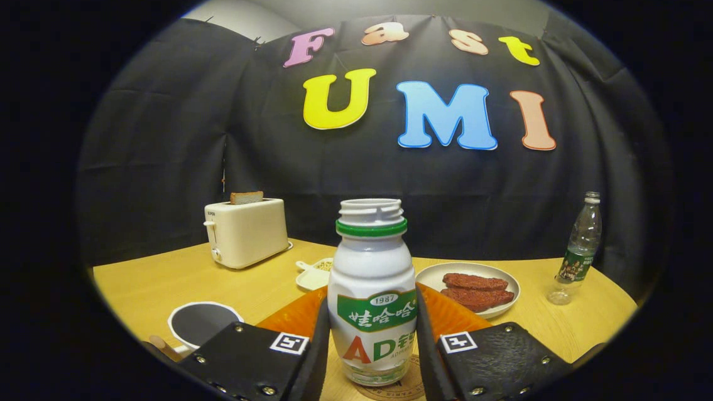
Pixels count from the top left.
1. Can you tell how far the small white dish at (313, 276) is from the camera? Tell me briefly.
Roughly 379 millimetres from the viewpoint.
2. Can you tell how far the plate at (431, 277) is from the camera? Tell me briefly.
Roughly 351 millimetres from the viewpoint.
3. Can you tell how far the spot at (290, 123) is from the camera? Tell me briefly.
Roughly 869 millimetres from the viewpoint.
4. Can you tell how far the orange mat at (290, 317) is from the camera? Tell me briefly.
Roughly 94 millimetres from the viewpoint.
5. Can you tell how far the cream toaster at (246, 231) is from the camera? Tell me briefly.
Roughly 458 millimetres from the viewpoint.
6. Can you tell how far the white juice bottle at (372, 285) is from the camera? Tell me briefly.
Roughly 98 millimetres from the viewpoint.
7. Need depth of the spot at (471, 259) from the camera. Tell me briefly.
About 618 millimetres.
8. Depth-wise, the spot at (263, 302) or the spot at (208, 187): which comes first? Tell me briefly.
The spot at (263, 302).
